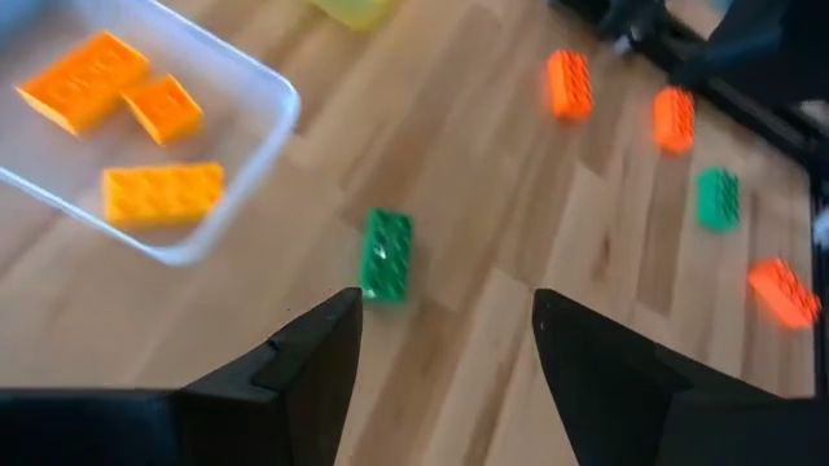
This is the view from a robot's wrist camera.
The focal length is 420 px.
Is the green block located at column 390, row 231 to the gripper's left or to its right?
left

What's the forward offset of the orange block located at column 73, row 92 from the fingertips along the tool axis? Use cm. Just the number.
16.9

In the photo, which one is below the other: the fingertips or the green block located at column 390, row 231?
the fingertips

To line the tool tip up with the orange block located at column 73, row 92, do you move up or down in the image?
up

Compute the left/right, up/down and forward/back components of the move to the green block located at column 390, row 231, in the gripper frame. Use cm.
left: 3.0; down: 4.1; forward: 18.3

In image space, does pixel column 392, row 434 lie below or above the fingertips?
below

